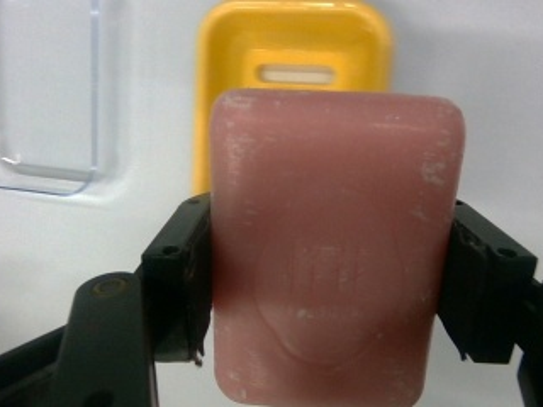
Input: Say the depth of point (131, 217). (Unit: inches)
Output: The depth is 9.6 inches.
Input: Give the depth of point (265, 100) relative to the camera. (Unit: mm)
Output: Point (265, 100) sits about 70 millimeters away.
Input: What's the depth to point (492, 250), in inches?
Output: That's 2.7 inches.
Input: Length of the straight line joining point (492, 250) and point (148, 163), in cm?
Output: I'd say 20.7 centimeters.
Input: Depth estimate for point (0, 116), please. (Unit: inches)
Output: Depth: 9.8 inches.
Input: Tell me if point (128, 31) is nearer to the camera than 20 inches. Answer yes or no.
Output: Yes.
